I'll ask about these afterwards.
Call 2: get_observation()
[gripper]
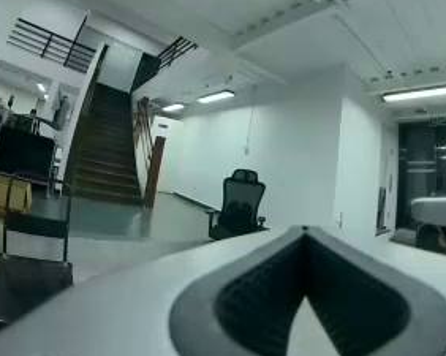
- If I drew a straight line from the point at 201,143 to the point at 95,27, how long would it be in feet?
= 20
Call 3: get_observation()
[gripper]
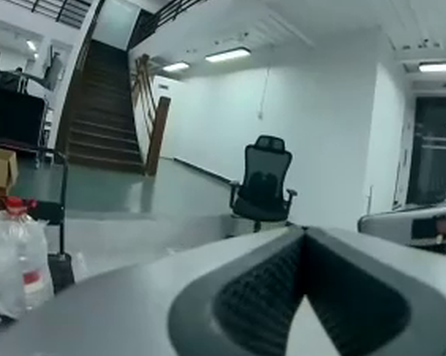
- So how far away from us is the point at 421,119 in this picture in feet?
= 12
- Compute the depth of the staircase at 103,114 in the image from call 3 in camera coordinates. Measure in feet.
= 15
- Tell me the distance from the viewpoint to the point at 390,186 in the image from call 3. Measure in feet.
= 10
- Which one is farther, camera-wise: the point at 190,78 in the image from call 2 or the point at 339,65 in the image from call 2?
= point at 190,78 in the image from call 2
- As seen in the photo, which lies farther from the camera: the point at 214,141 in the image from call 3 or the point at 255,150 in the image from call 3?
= point at 214,141 in the image from call 3
